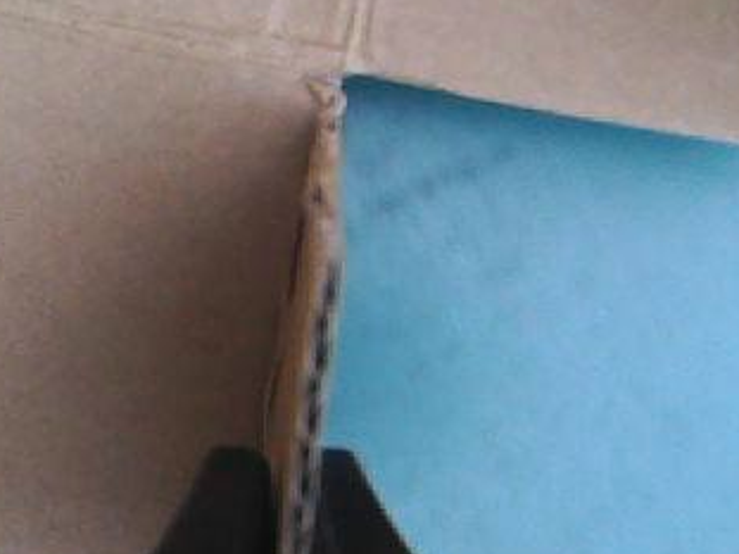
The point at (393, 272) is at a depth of 19.9 cm.
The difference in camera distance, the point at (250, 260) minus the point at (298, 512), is 9.1 cm.
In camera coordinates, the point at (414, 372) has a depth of 20.3 cm.
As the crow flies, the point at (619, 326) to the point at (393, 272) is 4.1 cm.
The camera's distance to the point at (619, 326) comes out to 20.9 cm.
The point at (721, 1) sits 20.1 cm from the camera.
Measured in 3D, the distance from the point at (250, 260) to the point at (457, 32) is 5.1 cm.
